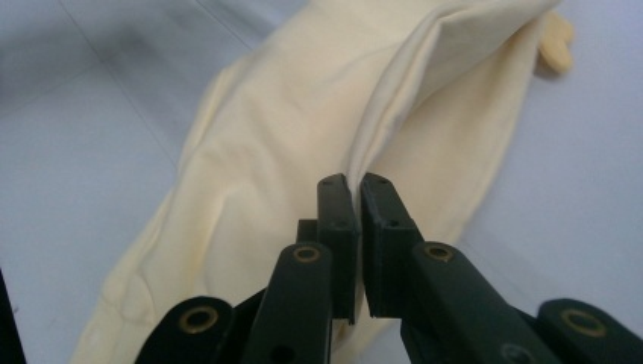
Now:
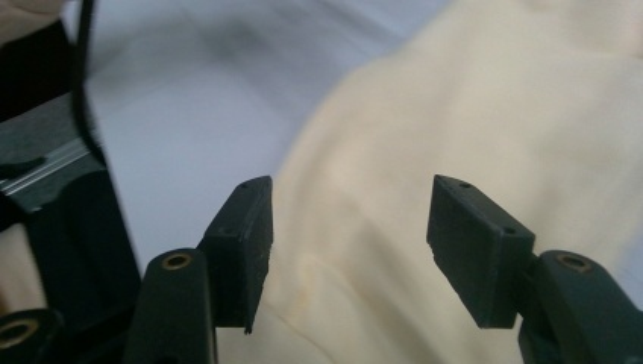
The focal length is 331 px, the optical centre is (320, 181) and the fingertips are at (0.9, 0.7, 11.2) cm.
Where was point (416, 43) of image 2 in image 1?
[282, 31]
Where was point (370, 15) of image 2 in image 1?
[255, 9]
